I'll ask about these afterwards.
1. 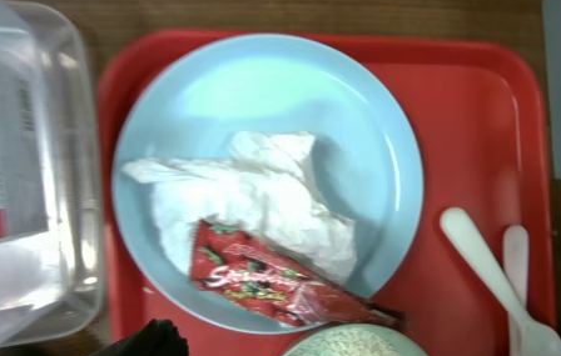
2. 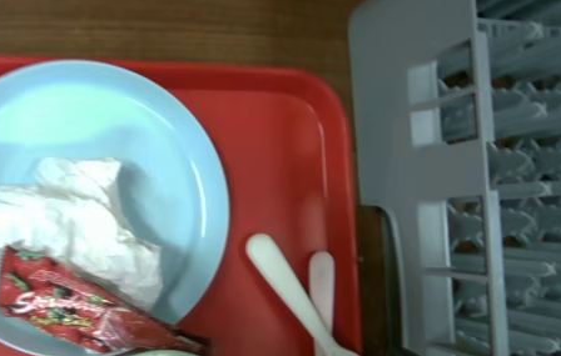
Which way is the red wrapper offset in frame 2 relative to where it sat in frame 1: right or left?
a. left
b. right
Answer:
a. left
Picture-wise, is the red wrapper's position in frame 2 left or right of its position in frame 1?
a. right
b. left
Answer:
b. left
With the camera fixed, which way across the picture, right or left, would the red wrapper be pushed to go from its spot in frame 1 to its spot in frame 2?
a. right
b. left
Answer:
b. left
